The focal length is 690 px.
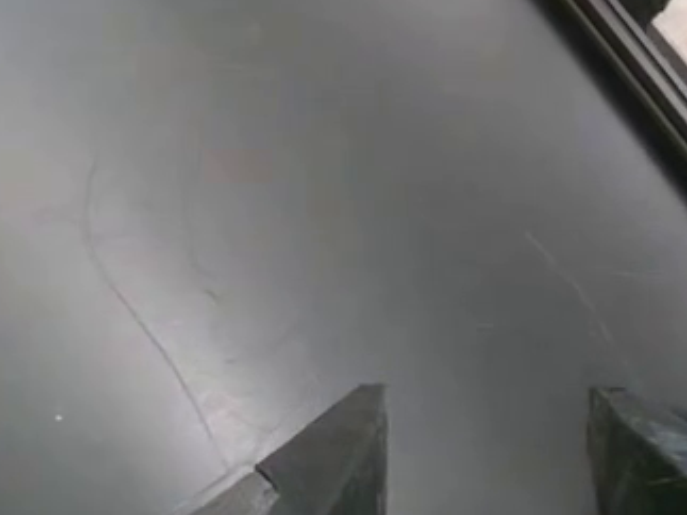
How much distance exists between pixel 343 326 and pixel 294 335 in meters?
0.020

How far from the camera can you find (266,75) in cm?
32.6

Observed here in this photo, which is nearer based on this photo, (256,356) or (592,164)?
(256,356)

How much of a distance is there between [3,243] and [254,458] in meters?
0.118

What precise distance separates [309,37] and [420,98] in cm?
6.1

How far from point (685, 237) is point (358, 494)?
33.2cm

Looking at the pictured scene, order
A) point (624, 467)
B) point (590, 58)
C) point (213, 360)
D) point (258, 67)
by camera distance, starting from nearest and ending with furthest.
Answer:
point (624, 467) < point (213, 360) < point (258, 67) < point (590, 58)

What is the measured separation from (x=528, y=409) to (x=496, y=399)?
0.051 ft

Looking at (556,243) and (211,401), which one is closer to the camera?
(211,401)

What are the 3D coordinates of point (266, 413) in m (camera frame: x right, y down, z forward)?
(-0.028, 0.058, 0.257)

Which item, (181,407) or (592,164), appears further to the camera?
(592,164)

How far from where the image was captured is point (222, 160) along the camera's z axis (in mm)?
300

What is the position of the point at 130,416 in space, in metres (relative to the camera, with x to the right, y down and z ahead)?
(-0.073, 0.055, 0.244)

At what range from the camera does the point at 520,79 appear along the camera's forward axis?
373mm

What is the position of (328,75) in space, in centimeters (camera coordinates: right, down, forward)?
(-0.6, -8.6, 33.6)

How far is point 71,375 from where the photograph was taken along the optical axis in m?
0.245

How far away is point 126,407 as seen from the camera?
24.5cm

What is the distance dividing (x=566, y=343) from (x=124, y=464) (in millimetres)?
191

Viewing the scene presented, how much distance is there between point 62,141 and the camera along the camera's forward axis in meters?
0.284

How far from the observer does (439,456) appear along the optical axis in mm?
267

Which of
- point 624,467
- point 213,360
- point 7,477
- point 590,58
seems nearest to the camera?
point 624,467

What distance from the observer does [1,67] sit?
0.291 metres

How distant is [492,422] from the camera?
10.99 inches
